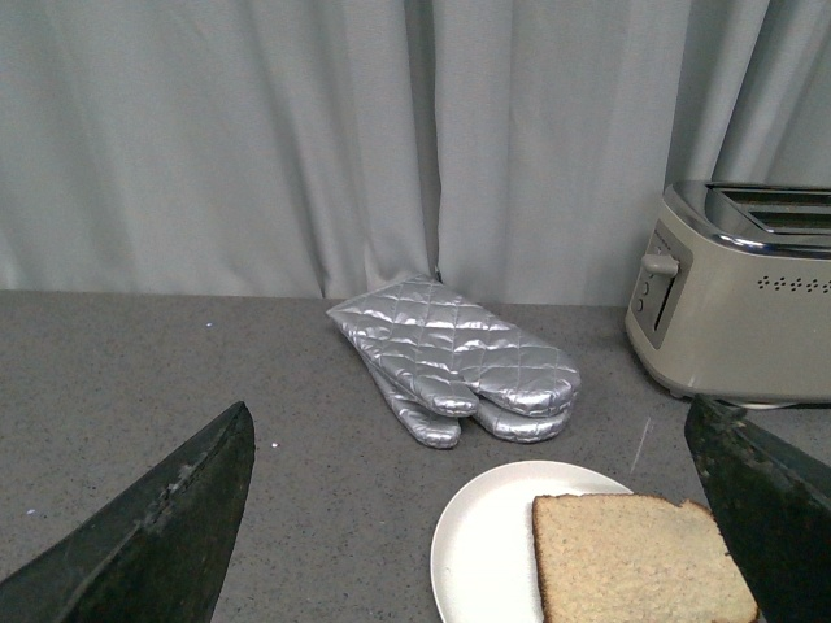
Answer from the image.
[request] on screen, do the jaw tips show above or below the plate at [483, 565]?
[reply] above
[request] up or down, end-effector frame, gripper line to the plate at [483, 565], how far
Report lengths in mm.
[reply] down by 278 mm
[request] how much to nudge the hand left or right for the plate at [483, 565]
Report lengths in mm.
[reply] right by 40 mm
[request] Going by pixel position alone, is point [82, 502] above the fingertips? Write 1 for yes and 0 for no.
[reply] 0
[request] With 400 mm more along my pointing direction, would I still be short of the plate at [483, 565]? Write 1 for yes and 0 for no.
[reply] 0
